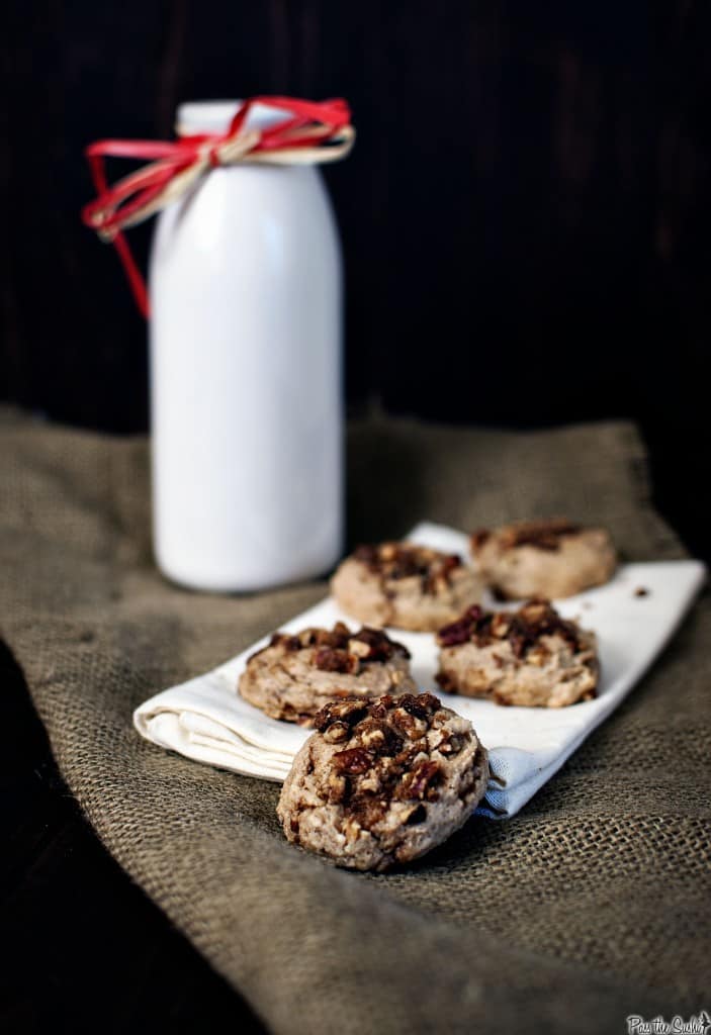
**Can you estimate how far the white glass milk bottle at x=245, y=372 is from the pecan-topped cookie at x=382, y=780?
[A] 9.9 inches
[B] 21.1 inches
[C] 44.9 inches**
A

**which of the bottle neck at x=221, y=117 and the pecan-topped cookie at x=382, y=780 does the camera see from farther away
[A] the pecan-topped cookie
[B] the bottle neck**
B

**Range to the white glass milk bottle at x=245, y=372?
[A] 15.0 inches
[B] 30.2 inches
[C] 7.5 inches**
B

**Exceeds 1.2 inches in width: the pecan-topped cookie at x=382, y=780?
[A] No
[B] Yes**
B

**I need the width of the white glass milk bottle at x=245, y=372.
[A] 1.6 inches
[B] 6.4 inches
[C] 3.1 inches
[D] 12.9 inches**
C

